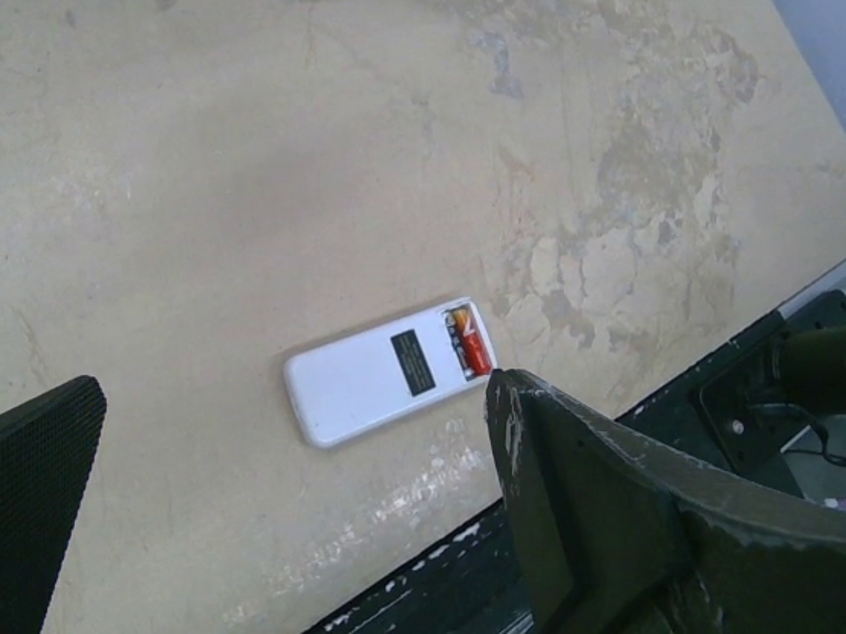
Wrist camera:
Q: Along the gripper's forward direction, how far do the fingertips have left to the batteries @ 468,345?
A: about 15.7 centimetres
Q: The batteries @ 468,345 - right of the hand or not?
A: yes
